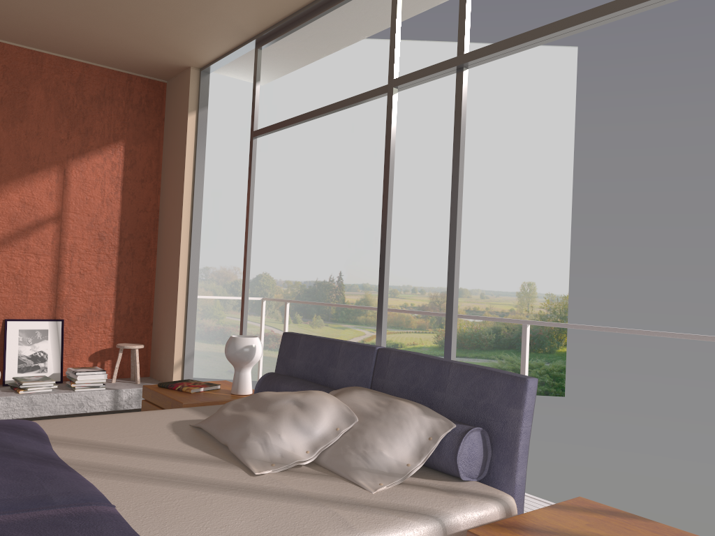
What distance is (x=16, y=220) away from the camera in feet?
17.3

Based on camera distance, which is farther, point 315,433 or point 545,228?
point 545,228

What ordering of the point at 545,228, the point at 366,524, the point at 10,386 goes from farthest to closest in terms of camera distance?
the point at 545,228 → the point at 10,386 → the point at 366,524

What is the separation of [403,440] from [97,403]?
3.76 m

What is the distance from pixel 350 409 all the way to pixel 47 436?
48.3 inches

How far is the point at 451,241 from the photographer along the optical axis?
10.3ft

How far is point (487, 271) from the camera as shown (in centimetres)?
2234

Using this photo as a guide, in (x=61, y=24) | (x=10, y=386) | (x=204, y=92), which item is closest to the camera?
(x=61, y=24)

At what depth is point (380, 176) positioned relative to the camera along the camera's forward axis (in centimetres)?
2255

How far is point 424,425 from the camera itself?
2.26 meters

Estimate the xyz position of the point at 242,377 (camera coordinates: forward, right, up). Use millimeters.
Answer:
(3634, -674, -645)

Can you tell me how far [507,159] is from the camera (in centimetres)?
2246

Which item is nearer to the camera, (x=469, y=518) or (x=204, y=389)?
(x=469, y=518)

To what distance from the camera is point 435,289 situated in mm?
22372

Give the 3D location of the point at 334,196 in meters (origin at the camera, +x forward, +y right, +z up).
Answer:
(22.57, -0.85, 2.61)

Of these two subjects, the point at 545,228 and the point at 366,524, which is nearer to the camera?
the point at 366,524

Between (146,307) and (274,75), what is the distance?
2514 millimetres

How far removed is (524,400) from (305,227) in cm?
2061

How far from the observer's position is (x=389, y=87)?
11.6 feet

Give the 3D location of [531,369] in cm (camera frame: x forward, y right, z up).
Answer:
(2220, 622, -364)

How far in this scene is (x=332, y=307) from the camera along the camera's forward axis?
73.6 ft

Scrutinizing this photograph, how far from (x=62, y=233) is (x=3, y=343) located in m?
1.05

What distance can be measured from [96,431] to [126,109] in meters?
4.04
